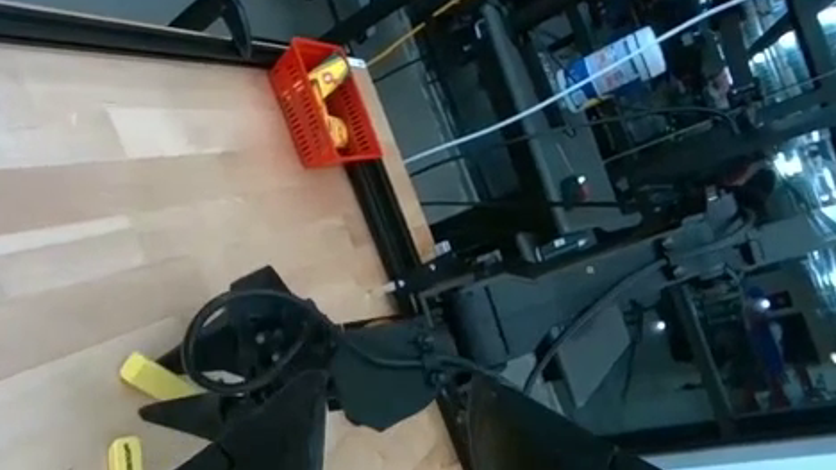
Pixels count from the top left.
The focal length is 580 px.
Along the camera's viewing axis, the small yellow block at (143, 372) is 45.8 centimeters out.
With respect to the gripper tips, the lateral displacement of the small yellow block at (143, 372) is 16.8 centimeters left.
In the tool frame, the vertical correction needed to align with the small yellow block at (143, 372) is 15.7 centimeters down.
